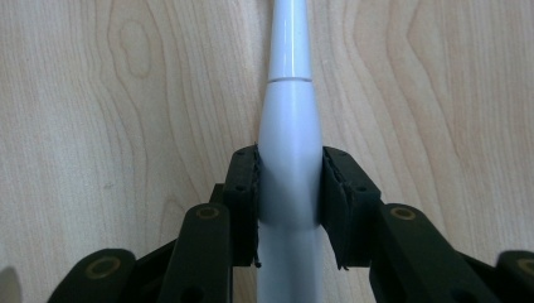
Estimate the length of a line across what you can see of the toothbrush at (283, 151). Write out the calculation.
Actual size ≈ 2.1 cm
Edge pixels: (260, 151), (321, 151)
Apparent size = 321 - 260 = 61 px
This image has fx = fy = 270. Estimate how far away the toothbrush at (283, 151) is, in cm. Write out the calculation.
Depth = focal length * actual size / apparent size = 270 * 2.1 / 61 = 9.3 cm
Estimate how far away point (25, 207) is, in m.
0.118
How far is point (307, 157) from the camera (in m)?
0.092
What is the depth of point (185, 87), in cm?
12.0
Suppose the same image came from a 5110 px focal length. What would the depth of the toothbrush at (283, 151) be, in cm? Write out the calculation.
Depth = focal length * actual size / apparent size = 5110 * 2.1 / 61 = 175.9 cm
